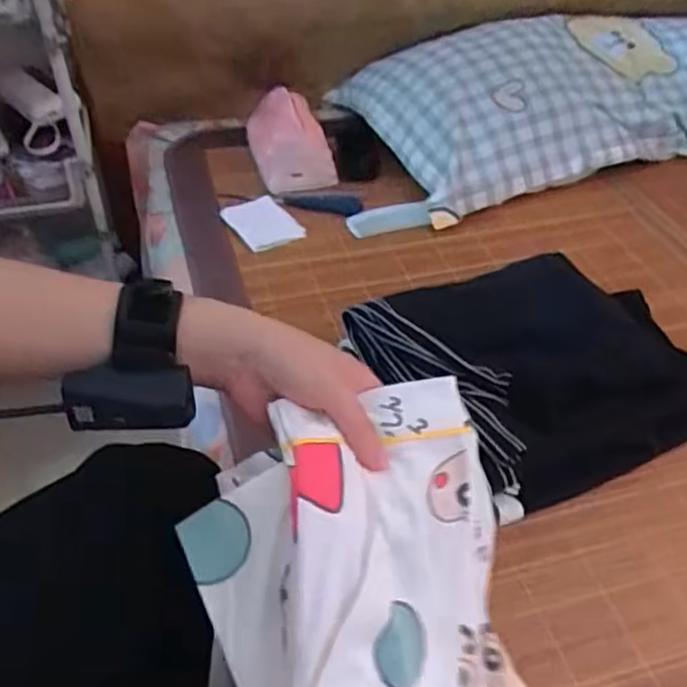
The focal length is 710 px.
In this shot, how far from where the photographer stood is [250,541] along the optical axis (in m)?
0.393

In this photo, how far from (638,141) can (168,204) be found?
2.118ft

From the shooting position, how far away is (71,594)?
0.551 m

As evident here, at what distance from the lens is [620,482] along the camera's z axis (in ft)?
1.952

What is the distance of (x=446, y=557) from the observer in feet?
1.427

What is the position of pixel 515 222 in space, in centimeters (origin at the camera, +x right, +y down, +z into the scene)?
(21.3, -15.1, 88.0)

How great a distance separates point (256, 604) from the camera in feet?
1.275

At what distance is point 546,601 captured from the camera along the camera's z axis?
0.517m

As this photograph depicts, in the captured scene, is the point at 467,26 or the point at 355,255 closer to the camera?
the point at 355,255

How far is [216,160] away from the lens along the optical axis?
93.3cm

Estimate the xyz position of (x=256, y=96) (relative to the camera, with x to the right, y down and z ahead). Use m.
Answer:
(-0.123, -0.350, 1.004)

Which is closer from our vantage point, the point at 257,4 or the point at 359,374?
the point at 359,374

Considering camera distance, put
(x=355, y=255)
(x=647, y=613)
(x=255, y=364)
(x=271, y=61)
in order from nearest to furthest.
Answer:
(x=255, y=364), (x=647, y=613), (x=355, y=255), (x=271, y=61)

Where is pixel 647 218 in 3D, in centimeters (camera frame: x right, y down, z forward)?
(38.2, -15.7, 89.0)

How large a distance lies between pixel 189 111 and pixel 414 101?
0.322m

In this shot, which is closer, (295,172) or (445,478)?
(445,478)

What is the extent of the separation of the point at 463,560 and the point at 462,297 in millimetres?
299

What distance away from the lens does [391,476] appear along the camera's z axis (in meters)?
0.420

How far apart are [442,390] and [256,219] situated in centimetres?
47.5

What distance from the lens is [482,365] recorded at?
58.5 cm

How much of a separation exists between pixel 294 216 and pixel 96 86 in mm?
340

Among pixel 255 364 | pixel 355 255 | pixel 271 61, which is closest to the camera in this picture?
pixel 255 364

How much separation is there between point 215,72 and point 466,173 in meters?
0.376
